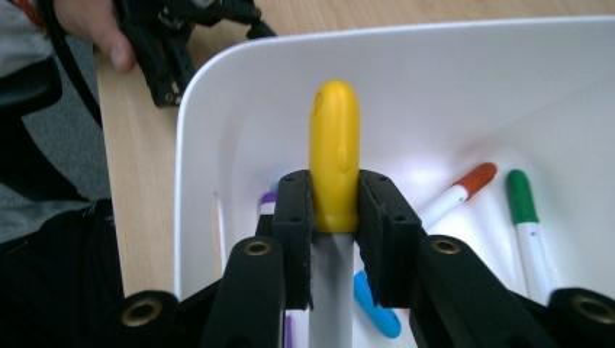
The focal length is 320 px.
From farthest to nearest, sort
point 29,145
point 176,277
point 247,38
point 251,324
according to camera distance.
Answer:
1. point 29,145
2. point 247,38
3. point 176,277
4. point 251,324

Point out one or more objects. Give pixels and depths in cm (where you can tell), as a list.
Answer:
- blue cap (373, 308)
- yellow-capped marker (334, 155): 9.5 cm
- orange-capped marker (464, 190): 24.6 cm

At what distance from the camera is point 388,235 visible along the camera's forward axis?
0.073 metres

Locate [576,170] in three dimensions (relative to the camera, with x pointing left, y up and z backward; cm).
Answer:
(-19.1, 0.2, -22.2)

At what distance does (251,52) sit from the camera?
5.01 inches

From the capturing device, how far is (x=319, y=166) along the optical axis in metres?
0.096

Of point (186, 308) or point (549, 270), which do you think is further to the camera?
point (549, 270)

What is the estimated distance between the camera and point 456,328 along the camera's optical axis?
0.052m

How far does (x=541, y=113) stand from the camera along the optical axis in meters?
0.214

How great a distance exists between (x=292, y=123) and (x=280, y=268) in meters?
0.131

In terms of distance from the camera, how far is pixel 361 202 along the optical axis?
0.093 metres

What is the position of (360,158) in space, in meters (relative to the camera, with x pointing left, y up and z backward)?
(-0.041, 0.012, -0.243)

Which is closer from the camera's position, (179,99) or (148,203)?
(179,99)

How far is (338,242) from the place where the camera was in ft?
0.307

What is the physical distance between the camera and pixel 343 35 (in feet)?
0.420

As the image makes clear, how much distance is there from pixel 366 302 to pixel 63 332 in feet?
0.849

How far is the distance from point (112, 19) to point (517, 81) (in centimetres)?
26.3

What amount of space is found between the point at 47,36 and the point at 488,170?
377mm
